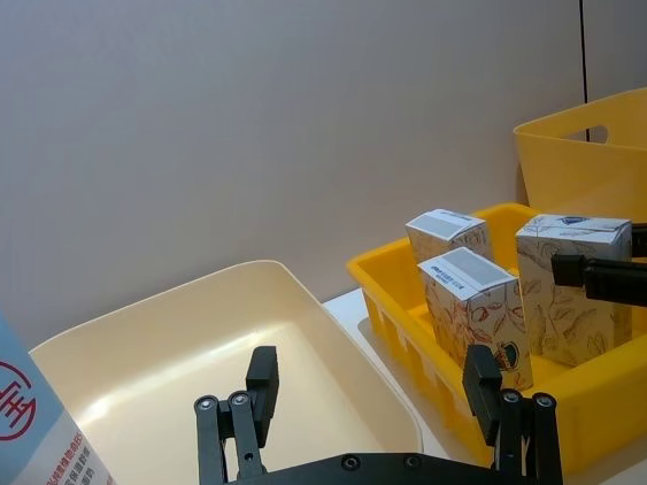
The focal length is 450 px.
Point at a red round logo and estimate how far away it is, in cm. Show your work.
Location: (10, 397)
Opposite edges: (12, 367), (12, 439)
Apparent size = 439 − 367 = 72 px
Actual size ≈ 3.3 cm
Depth = focal length × actual size / apparent size = 450 × 3.3 / 72 = 20.6 cm
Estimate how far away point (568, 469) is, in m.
0.243
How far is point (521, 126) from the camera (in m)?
0.526
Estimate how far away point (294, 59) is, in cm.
42.4
